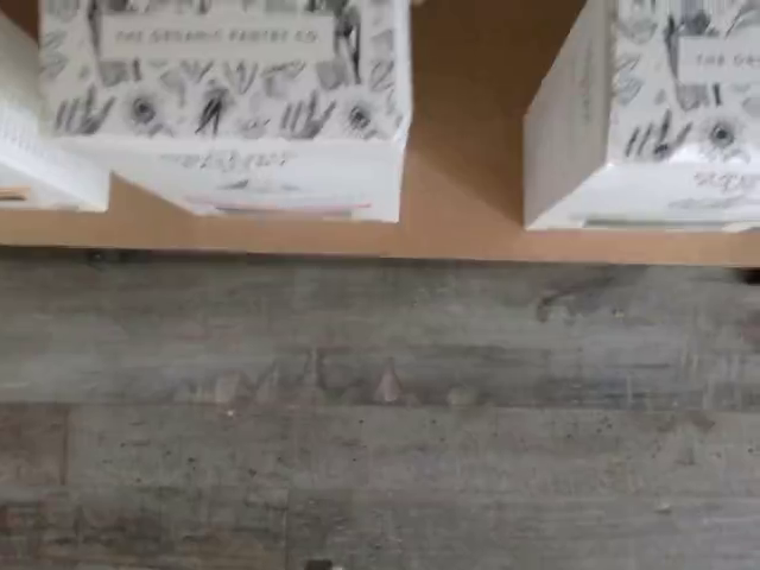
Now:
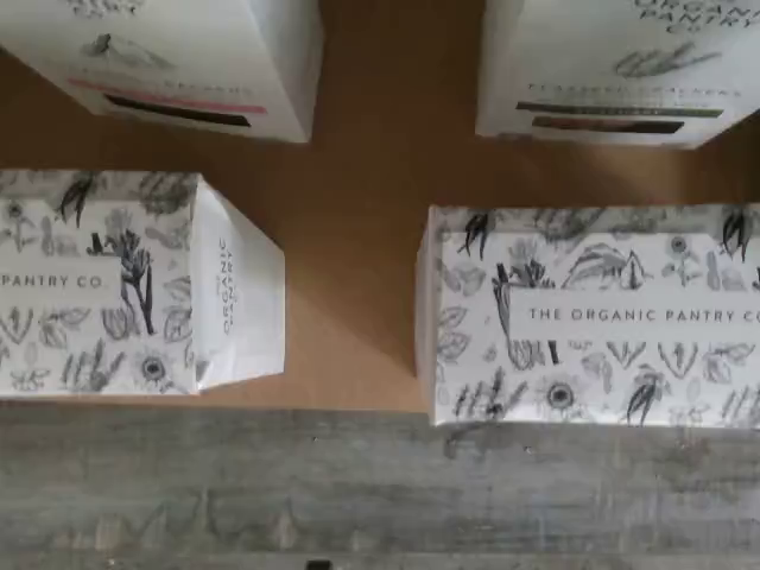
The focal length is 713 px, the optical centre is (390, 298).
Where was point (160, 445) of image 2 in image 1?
[272, 309]
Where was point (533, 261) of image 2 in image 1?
[700, 12]
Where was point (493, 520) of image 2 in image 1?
[583, 379]
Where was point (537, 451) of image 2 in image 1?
[625, 315]
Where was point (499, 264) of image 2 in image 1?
[669, 15]
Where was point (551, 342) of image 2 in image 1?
[715, 85]
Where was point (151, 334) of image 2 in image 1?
[358, 84]
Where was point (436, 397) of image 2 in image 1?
[609, 139]
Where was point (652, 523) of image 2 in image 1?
[734, 381]
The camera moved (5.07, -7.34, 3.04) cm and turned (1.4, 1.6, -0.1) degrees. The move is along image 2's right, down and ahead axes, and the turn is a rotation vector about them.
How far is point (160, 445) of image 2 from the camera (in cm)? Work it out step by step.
Same point in image 1: (272, 309)
Lens distortion: small
Corrected for the turn = (272, 309) rotated by (-1.4, -1.6, 0.1) degrees = (251, 326)
Parallax in y = 326 - 445 = -119 px
Pixels from centre = 326 - 298 = 28 px
Depth = (focal length * move down - pixels from centre * move ahead) / parallax = (713 * (-7.34) - 28 * 3.04) / (-119) = (-5233.42 - 85.12) / (-119) = -5318.54 / (-119) = 44.7 cm
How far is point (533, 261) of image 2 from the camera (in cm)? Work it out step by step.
Same point in image 1: (700, 12)
Lens distortion: small
Corrected for the turn = (700, 12) rotated by (-1.4, -1.6, 0.1) degrees = (674, 36)
Parallax in y = 36 - 261 = -225 px
Pixels from centre = 36 - 298 = -262 px
Depth = (focal length * move down - pixels from centre * move ahead) / parallax = (713 * (-7.34) - (-262) * 3.04) / (-225) = (-5233.42 - (-796.48)) / (-225) = -4436.94 / (-225) = 19.7 cm
